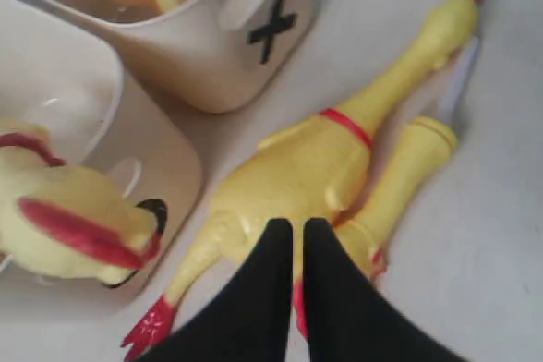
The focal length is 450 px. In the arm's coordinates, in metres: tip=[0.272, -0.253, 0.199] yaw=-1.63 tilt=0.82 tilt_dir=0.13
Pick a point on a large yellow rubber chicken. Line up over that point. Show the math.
Large yellow rubber chicken: pixel (307, 173)
Spot straight below the gripper: (358, 307)
Error right in the image ≈ -0.024 m
Error up in the image ≈ 0.076 m
Image right, in the arm's axes = (cos(yaw), sin(yaw)) = (cos(-1.63), sin(-1.63)) = (-0.059, -0.998)
Image up, in the arm's axes = (-sin(yaw), cos(yaw)) = (0.998, -0.059)
Move = error right * image right + error up * image up = -0.024 * (-0.059, -0.998) + 0.076 * (0.998, -0.059) = (0.077, 0.019) m
Goal = tip + move = (0.272, -0.253) + (0.077, 0.019) = (0.349, -0.234) m
Distance to move = sqrt(0.077^2 + 0.019^2) = 0.079 m
Lined up to begin with (within 0.02 m)? 0.079 >= 0.02, so no
